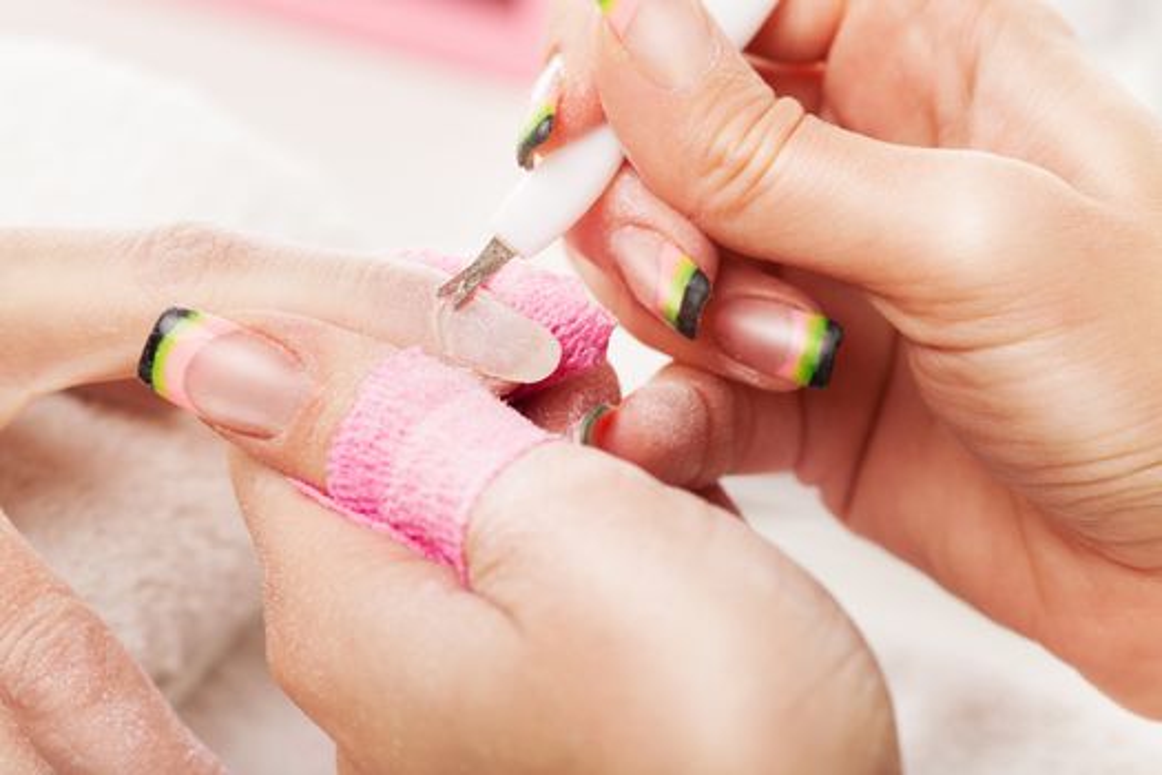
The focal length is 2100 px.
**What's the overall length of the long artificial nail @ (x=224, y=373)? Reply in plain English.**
2.4 centimetres or so.

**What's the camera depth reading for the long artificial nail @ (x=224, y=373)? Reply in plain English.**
Looks like 30.3 centimetres.

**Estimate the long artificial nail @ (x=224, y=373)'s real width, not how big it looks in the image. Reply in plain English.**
Around 1.4 centimetres across.

